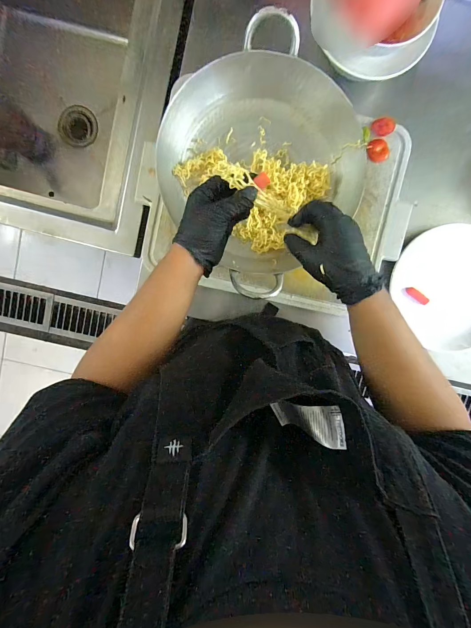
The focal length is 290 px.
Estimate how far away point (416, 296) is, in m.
0.540
